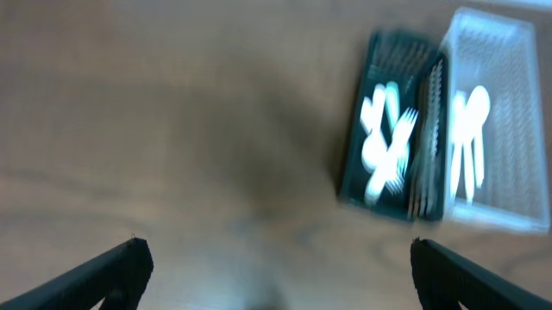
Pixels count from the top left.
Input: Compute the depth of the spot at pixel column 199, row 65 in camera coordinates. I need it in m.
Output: 0.498 meters.
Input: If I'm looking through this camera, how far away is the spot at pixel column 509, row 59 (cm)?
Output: 46.3 centimeters.
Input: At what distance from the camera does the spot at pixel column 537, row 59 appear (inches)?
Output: 21.5 inches.
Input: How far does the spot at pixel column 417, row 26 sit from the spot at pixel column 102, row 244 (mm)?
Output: 676 millimeters.
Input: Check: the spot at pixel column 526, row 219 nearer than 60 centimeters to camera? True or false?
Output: True.
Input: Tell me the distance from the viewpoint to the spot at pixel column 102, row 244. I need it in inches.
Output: 15.2 inches.
